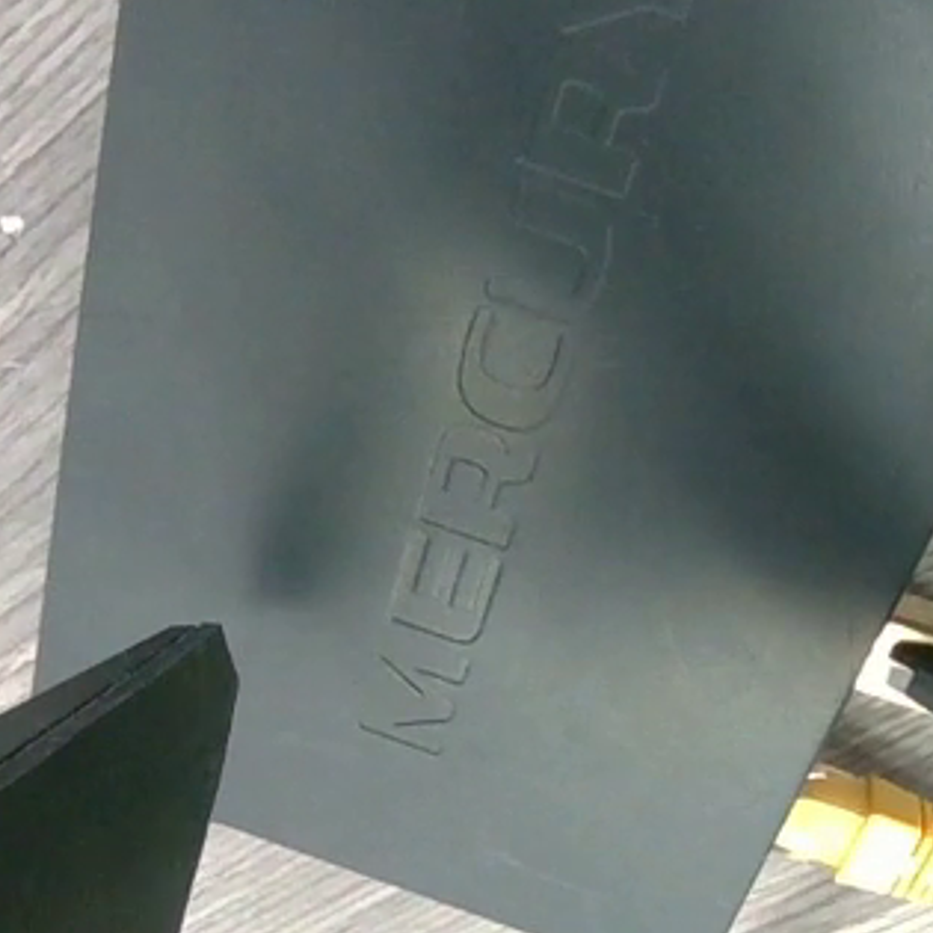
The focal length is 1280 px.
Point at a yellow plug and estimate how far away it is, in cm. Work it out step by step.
Position in the image: (901, 848)
Edges: (876, 892), (918, 797)
Span in pixels = √((918 - 876)² + (892 - 797)²) = 104 px
Physical span ≈ 1.4 cm
Depth = focal length · physical span / span in pixels = 1280 · 1.4 / 104 = 17.2 cm
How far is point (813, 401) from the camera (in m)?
0.138
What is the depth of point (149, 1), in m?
0.128
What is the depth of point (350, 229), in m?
0.136
